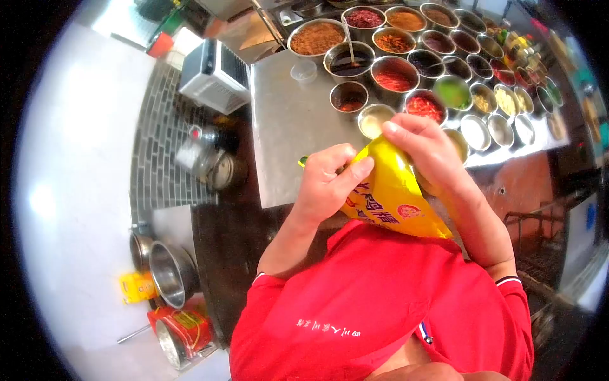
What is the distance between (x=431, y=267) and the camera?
239 mm

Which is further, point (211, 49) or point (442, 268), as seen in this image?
point (211, 49)

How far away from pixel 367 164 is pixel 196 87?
1348 millimetres

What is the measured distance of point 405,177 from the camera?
0.21 metres

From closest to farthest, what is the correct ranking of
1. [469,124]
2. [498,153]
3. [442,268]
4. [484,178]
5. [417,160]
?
1. [417,160]
2. [442,268]
3. [469,124]
4. [498,153]
5. [484,178]

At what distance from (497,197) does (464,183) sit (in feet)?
6.28

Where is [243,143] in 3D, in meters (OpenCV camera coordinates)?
(-0.733, -0.508, 1.788)

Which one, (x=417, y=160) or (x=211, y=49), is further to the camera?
(x=211, y=49)

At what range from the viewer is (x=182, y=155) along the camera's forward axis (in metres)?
1.34

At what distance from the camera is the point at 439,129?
0.19m

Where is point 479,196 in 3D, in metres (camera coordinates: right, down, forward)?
(0.224, 0.002, 0.203)

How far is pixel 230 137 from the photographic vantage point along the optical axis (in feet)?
5.39

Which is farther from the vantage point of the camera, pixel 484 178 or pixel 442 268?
pixel 484 178

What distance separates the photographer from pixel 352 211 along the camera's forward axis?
0.33m

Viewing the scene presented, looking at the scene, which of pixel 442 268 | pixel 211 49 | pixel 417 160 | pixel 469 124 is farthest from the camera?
pixel 211 49

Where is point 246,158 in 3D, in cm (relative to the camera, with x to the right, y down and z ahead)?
(-67.5, -34.1, 174.4)

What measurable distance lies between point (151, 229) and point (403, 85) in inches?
66.10

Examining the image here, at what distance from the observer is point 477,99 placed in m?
0.53

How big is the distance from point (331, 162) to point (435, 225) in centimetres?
17.2

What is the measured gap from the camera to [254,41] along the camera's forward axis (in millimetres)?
2160

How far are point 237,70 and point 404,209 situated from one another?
152.8 centimetres

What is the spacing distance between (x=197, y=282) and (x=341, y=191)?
0.86m

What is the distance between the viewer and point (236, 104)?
1.46m
